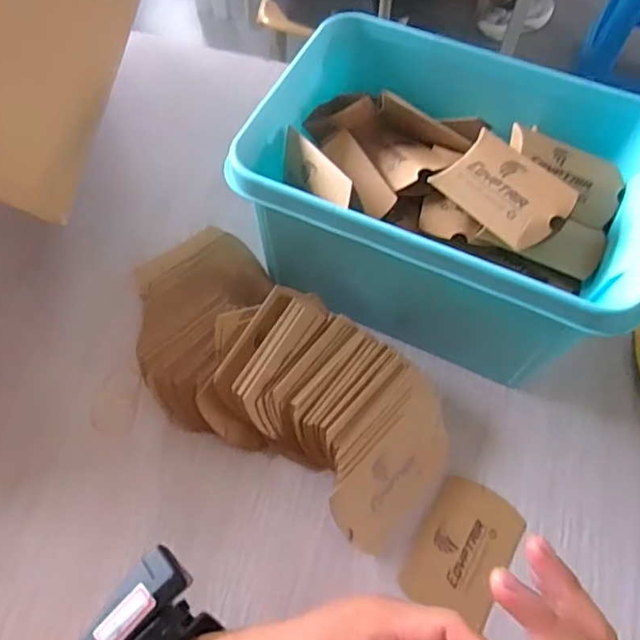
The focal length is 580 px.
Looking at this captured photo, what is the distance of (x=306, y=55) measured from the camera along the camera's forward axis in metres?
0.425

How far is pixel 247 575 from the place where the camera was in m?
0.408

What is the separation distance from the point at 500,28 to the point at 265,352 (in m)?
1.701

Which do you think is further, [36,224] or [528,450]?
[36,224]

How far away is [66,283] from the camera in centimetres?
50.4

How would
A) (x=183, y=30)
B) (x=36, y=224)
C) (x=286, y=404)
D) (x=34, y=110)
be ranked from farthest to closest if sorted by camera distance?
(x=183, y=30), (x=36, y=224), (x=34, y=110), (x=286, y=404)

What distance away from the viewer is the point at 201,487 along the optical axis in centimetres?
43.5

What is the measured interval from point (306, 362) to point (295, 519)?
4.41 inches

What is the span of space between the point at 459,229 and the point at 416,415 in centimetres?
13.8

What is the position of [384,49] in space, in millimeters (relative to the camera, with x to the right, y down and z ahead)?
(53, -220, 452)

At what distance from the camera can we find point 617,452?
1.479ft

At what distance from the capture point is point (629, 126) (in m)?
0.410

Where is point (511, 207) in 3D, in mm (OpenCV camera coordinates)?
(126, -75, 377)

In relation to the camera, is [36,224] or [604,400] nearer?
[604,400]

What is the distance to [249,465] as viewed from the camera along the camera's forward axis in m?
0.446

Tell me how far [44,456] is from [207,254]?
20.1 cm

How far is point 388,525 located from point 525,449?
12.5 centimetres

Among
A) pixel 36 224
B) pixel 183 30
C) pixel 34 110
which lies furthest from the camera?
pixel 183 30

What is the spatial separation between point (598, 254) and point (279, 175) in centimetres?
23.4

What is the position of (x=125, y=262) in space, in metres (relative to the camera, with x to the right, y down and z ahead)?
(-0.176, -0.053, 0.517)

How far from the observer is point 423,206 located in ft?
1.358

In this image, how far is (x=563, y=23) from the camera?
2249 millimetres

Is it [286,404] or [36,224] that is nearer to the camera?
[286,404]
